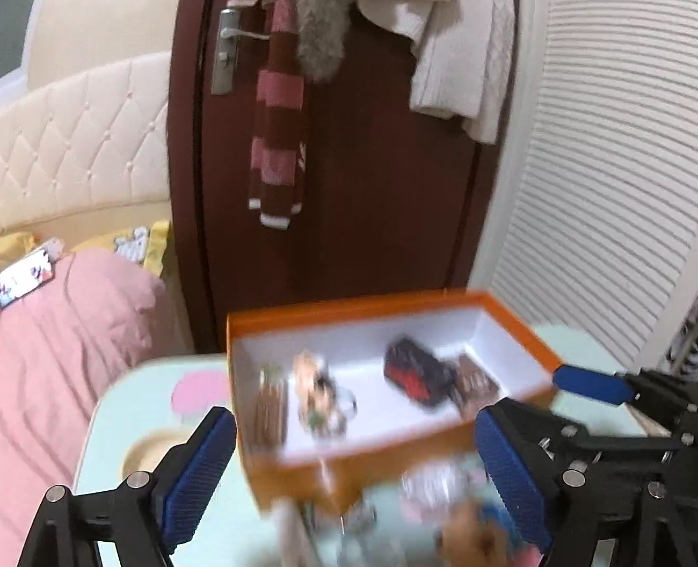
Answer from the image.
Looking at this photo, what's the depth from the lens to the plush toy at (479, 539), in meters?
About 0.126 meters.
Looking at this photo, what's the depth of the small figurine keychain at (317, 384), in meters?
About 0.236 meters.
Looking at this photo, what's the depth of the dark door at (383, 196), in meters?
About 0.766 meters.
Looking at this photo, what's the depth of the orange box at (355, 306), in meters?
About 0.258 meters.
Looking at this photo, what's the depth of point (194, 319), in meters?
About 0.792 meters.
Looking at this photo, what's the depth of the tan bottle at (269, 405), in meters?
About 0.222 meters.
